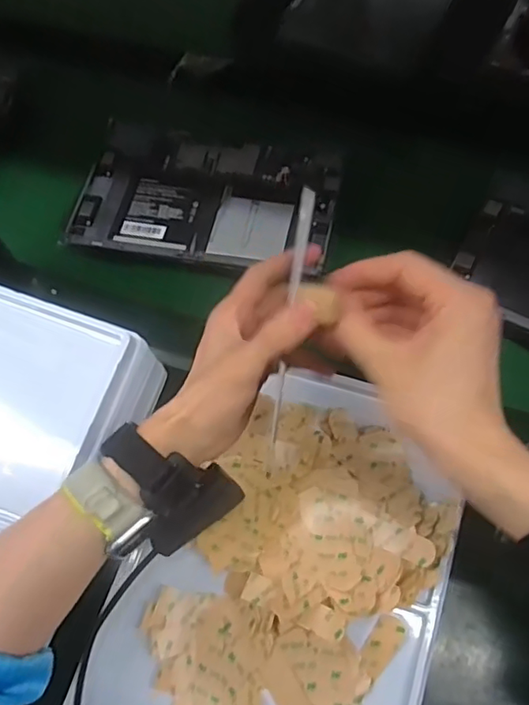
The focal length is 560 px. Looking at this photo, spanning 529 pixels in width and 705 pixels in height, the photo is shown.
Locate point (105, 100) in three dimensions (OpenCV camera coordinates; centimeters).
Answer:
(-18.5, -29.4, 70.7)

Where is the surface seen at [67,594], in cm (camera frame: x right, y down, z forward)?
(-11.6, 14.4, 33.3)

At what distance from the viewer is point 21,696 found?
0.333m

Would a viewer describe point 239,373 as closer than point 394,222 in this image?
Yes

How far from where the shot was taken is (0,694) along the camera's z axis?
322 millimetres

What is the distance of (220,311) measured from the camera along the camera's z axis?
14.89 inches

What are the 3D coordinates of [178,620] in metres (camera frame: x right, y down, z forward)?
(-0.063, 0.200, 0.411)

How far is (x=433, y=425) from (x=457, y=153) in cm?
51.0

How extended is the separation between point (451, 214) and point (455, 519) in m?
0.432

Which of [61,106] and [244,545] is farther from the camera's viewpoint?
[61,106]

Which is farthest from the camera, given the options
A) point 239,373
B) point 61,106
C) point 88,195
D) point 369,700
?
point 61,106

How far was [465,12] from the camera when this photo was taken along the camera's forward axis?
2.124 feet

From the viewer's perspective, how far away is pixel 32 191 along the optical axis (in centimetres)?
66.6

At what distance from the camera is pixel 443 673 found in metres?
0.384

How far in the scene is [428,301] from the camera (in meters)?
0.304

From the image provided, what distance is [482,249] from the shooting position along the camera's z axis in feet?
1.727

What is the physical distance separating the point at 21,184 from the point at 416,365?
0.545m

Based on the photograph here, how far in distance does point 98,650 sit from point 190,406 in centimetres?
21.6

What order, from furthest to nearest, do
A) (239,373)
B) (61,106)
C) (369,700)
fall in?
(61,106)
(369,700)
(239,373)

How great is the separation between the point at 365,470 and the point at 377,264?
7.24 inches

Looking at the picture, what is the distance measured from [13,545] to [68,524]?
3.3 centimetres

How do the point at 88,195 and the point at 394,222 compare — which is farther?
the point at 394,222

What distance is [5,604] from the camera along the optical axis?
0.314 m
